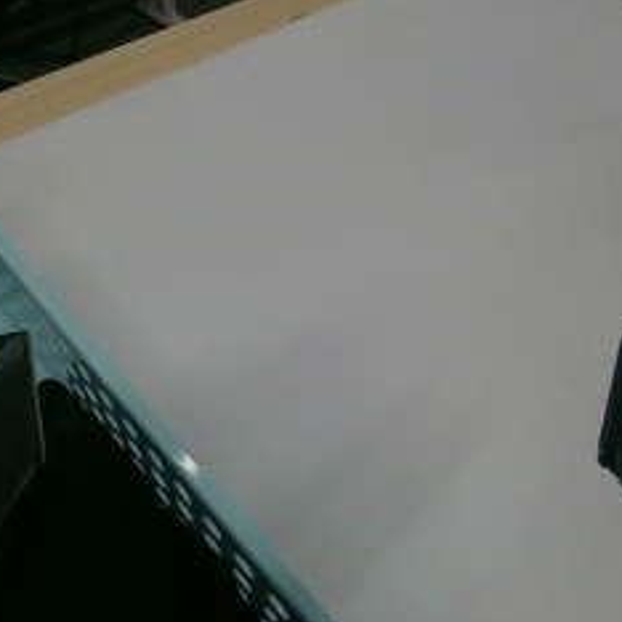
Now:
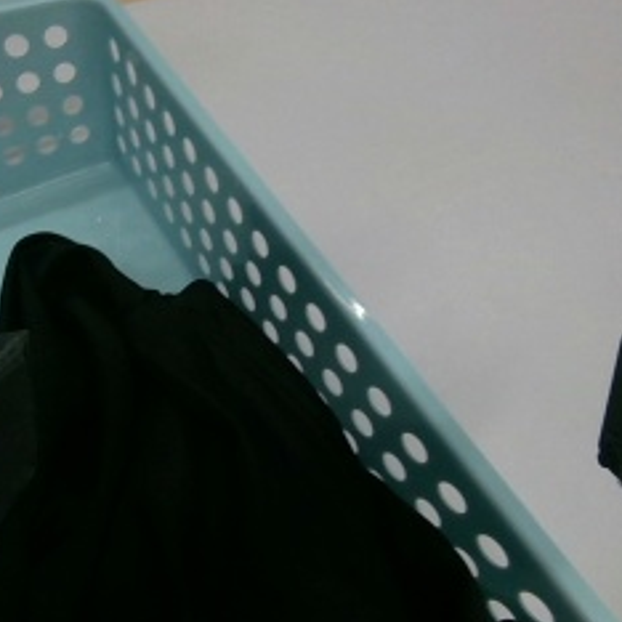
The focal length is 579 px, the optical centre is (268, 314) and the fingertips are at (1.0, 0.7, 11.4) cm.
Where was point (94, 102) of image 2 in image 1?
out of view
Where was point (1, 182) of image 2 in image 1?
out of view
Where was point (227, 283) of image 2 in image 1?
[68, 380]
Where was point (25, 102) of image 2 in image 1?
out of view
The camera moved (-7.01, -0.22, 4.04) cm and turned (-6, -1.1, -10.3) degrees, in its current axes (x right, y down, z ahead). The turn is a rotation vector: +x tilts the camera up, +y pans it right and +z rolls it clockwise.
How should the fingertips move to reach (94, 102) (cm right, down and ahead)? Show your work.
Match in image 1: out of view, so can't triangulate
Estimated depth ≈ 25.1 cm
Right of the camera = (x − centre x) × depth ÷ focal length = (94 − 268) × 25.1 ÷ 579 = -7.5 cm
Down from the camera = (y − centre y) × depth ÷ focal length = (102 − 314) × 25.1 ÷ 579 = -9.2 cm
Offset = (right, down, depth) − fingertips = (-7.5, -9.2, 25.1) − (1.0, 0.7, 11.4) = (-8.5, -9.9, 13.7) cm
Would the fingertips close on that exact spot? no
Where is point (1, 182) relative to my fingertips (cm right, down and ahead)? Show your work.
Match in image 1: out of view, so can't triangulate
Estimated depth ≈ 25.5 cm
Right of the camera ≈ -11.9 cm
Down from the camera ≈ -5.9 cm
Offset = (right, down, depth) − fingertips = (-11.9, -5.9, 25.5) − (1.0, 0.7, 11.4) = (-12.9, -6.6, 14.1) cm
Would the fingertips close on that exact spot? no
